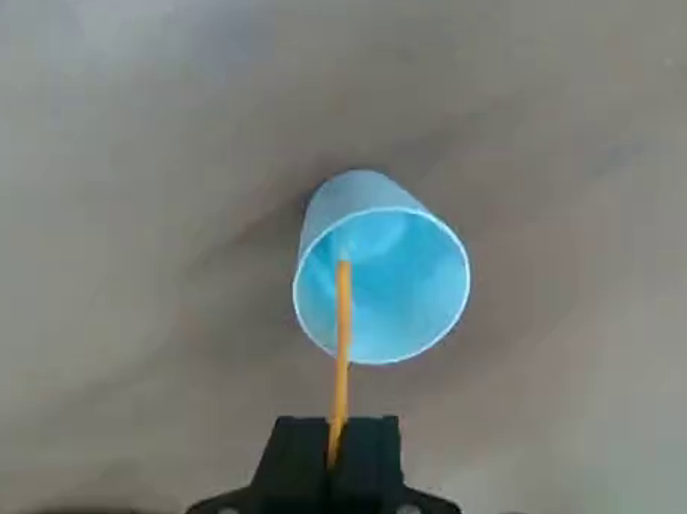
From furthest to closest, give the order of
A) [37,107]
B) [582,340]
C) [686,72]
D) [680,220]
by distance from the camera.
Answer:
[582,340] > [680,220] > [686,72] > [37,107]

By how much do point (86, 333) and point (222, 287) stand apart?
3.14 inches

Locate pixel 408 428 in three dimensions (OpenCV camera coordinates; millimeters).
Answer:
(44, 117, 387)

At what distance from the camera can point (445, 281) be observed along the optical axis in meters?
0.267

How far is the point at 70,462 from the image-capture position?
0.365 m

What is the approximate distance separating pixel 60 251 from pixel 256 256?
0.100 meters

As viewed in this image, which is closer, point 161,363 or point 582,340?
point 161,363

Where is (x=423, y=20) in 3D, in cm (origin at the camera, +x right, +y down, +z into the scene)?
(3.8, -11.4, 27.5)

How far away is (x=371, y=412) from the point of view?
37.7cm

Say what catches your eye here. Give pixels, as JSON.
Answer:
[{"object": "brush", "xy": [342, 351]}]

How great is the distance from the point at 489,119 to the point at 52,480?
345mm

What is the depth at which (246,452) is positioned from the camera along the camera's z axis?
0.379 m

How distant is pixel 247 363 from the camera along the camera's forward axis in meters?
0.348

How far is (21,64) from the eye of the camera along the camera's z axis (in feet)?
0.866

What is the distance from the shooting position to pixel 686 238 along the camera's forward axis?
34.7 centimetres

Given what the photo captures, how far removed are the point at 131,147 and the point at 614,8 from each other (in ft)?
0.820

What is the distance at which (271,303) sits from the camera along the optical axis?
0.332 m

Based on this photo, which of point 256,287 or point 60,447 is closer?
point 256,287
